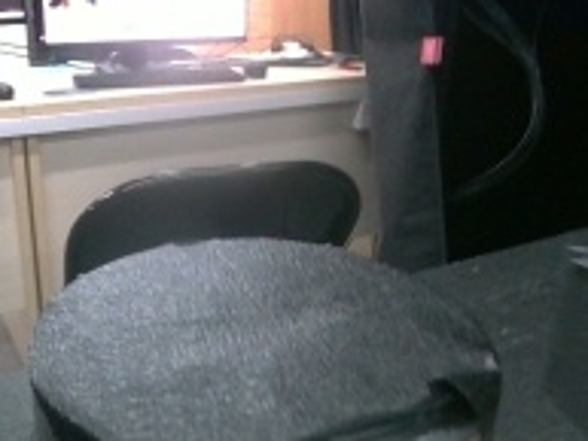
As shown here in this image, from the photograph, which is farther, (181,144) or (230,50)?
(230,50)

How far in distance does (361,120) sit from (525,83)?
0.448 m

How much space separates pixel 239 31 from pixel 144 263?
184.2cm

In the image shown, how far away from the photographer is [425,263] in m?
1.601

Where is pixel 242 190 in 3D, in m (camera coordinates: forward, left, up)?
(0.884, 0.072, 0.040)

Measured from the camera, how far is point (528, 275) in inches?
14.25

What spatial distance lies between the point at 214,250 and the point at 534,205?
1587 millimetres

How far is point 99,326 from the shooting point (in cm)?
7.7

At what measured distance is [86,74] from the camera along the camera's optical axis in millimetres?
1605

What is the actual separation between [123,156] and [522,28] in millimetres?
905

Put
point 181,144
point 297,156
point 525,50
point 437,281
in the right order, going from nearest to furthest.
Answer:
point 437,281
point 525,50
point 181,144
point 297,156

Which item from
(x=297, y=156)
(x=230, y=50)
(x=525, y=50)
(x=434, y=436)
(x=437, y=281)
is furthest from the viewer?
(x=230, y=50)

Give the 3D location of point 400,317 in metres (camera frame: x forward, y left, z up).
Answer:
(0.083, -0.012, -0.012)

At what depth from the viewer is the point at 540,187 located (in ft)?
5.130

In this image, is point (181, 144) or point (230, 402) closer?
point (230, 402)

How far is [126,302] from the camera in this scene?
0.272ft

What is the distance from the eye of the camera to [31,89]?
1486 millimetres

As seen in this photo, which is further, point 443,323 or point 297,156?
point 297,156

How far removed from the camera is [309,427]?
0.063 m

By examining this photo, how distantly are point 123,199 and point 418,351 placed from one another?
775 millimetres

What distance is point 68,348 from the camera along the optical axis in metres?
0.072

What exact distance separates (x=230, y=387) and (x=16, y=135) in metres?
1.409

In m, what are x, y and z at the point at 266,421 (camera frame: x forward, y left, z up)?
(0.063, 0.003, -0.019)
